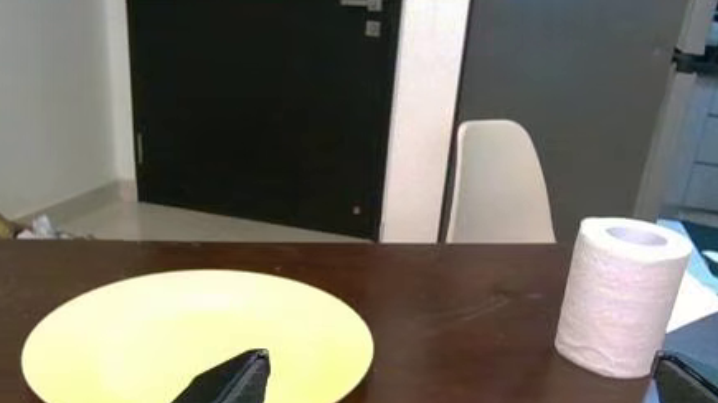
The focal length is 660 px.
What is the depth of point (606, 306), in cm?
45.5
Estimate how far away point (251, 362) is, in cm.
9.9
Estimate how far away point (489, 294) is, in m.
0.588
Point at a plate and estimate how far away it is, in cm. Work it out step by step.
Position in the image: (108, 360)
Opposite edges: (21, 359), (371, 344)
Span in the image = √((371 − 21)² + (359 − 344)²) = 350 px
Actual span ≈ 21.1 cm
Depth = focal length × actual span / span in the image = 660 × 21.1 / 350 = 39.8 cm
